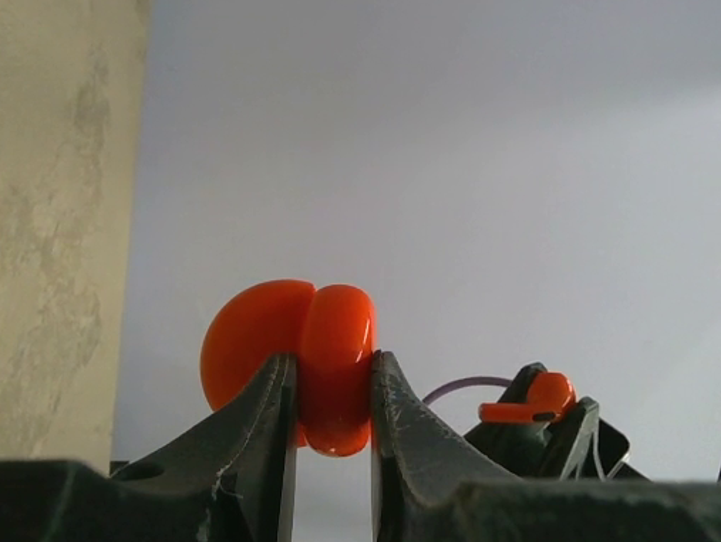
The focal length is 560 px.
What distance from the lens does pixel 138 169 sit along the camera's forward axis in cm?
66.6

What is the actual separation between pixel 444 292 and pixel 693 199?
0.392 meters

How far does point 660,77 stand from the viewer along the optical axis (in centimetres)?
76.2

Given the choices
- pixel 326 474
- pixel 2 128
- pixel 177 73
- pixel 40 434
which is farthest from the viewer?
pixel 326 474

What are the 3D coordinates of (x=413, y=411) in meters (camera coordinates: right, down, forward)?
(0.009, 0.025, 0.098)

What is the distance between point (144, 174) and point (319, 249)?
23.2 cm

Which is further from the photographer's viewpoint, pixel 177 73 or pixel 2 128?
pixel 177 73

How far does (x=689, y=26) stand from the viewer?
29.97 inches

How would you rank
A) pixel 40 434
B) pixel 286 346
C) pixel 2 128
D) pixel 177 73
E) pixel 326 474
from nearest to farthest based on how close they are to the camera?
pixel 286 346, pixel 2 128, pixel 40 434, pixel 177 73, pixel 326 474

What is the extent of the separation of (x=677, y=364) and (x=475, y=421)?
1.032 ft

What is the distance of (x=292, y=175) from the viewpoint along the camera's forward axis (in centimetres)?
69.8

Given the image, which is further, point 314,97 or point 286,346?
point 314,97

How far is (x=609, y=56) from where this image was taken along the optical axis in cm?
74.9

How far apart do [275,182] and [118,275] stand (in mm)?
215

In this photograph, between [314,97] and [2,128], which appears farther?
[314,97]

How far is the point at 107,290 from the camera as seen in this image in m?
0.596

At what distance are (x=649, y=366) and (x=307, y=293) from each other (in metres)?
0.782

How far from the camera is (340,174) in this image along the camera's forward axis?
2.318 feet

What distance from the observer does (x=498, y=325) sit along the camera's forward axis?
29.81 inches

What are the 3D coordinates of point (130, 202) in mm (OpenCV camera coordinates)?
(-270, -80, 646)

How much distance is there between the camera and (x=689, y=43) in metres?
0.763

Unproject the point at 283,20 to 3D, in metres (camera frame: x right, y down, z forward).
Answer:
(-0.096, -0.312, 0.687)

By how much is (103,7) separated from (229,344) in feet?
1.542
